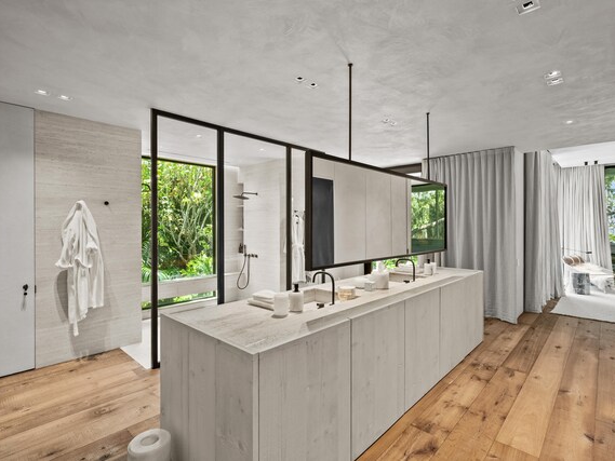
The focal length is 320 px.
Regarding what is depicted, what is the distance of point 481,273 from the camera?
3772mm

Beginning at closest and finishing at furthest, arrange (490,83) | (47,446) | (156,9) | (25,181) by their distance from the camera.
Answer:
1. (156,9)
2. (47,446)
3. (490,83)
4. (25,181)

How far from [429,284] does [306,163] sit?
1.65 m

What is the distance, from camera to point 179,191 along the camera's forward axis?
13.7 feet

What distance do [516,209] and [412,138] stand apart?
1.94 m

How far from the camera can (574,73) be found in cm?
234

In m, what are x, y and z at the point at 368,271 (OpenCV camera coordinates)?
(1.11, 0.75, 5.88)

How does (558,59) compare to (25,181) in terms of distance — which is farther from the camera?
(25,181)

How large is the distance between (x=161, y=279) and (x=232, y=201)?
1623 mm

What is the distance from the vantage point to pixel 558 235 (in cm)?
602

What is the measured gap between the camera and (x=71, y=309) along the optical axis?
3308 millimetres

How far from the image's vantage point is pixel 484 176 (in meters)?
4.80

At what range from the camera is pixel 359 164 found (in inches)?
92.1

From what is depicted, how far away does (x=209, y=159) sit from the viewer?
154 inches

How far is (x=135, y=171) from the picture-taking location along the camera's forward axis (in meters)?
3.84

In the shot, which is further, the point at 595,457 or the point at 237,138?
the point at 237,138

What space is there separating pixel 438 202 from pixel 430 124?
87cm

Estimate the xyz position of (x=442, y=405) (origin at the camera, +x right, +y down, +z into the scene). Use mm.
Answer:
(1048, 1353, 2478)

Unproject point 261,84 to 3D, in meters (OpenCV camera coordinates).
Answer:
(-0.37, -1.16, 2.61)

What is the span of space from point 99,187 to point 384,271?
10.2 ft

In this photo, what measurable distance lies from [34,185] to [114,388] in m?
2.06

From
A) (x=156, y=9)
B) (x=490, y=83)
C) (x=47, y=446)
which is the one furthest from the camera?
(x=490, y=83)

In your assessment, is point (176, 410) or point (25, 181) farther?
point (25, 181)
